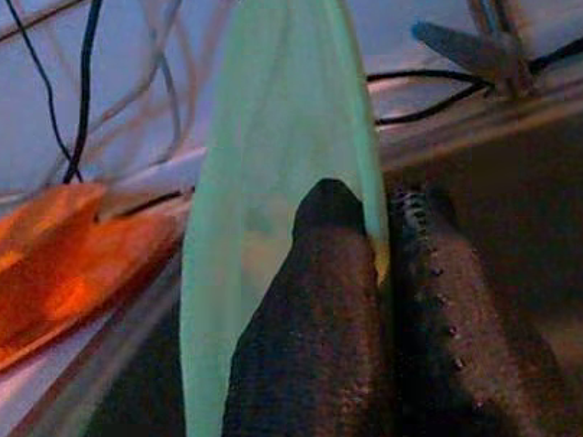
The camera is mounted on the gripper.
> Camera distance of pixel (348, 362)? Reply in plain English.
Depth: 2.4 inches.
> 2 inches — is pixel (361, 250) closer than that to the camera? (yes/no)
No
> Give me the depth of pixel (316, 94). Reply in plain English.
4.9 inches, roughly.
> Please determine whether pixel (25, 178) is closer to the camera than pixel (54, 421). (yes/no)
No
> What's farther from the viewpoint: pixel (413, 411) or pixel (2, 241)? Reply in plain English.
My answer is pixel (2, 241).
